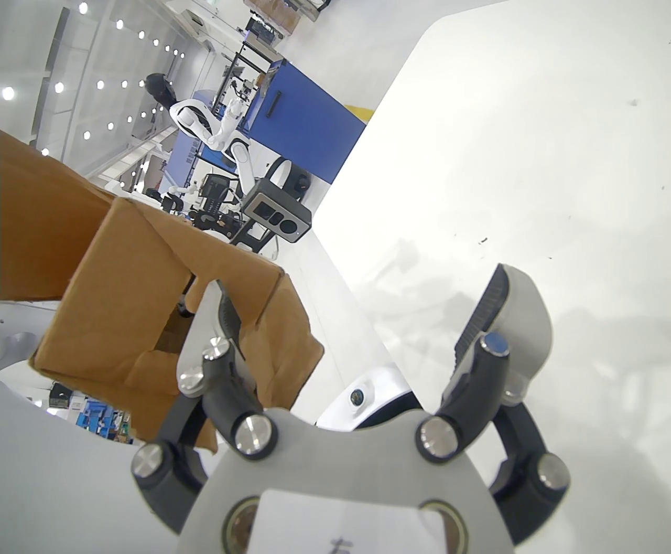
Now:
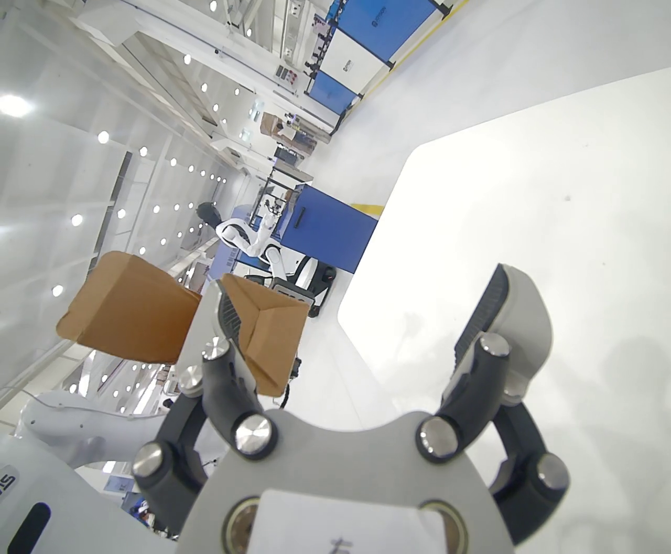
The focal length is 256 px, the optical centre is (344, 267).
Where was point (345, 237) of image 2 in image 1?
[326, 139]
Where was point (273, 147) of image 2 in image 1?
[246, 16]
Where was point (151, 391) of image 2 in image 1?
hidden
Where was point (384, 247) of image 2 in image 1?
[376, 142]
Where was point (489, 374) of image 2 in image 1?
on the gripper
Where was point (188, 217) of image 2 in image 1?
[139, 99]
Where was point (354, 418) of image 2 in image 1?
[315, 324]
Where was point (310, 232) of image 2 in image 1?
[285, 124]
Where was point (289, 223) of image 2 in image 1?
[259, 110]
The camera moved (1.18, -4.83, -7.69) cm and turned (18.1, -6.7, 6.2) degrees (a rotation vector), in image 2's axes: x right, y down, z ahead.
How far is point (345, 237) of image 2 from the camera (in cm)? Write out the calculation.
In image 1: (326, 139)
Lens distortion: small
Without the rotation = (326, 139) rotated by (-18.1, 6.7, -6.2) degrees = (348, 230)
Disparity in y = 230 - 237 = -7 px, too small to triangulate
Depth: about 168.7 cm
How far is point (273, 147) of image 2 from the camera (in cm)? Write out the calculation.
In image 1: (246, 16)
Lens distortion: too large to triangulate
Depth: about 631.9 cm
